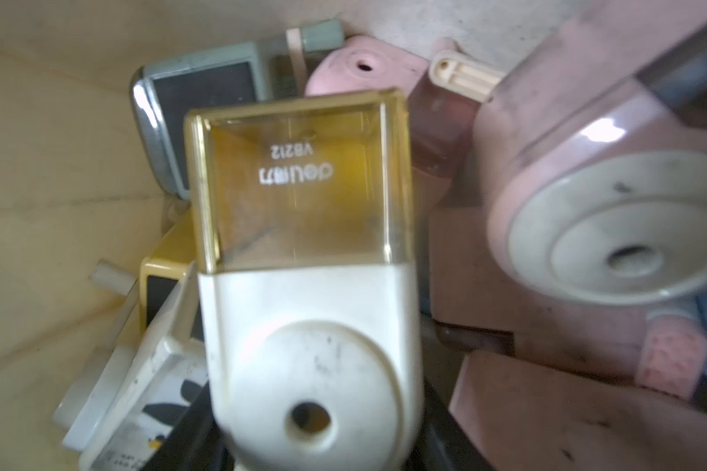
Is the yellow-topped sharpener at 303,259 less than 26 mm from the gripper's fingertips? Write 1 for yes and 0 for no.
0
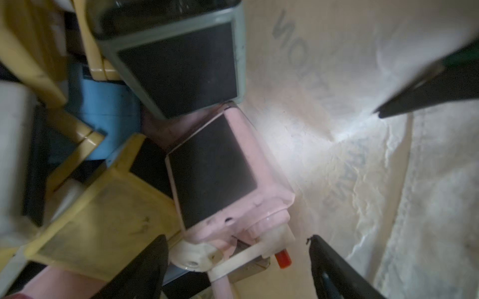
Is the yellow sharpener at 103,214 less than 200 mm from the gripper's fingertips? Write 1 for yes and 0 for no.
1
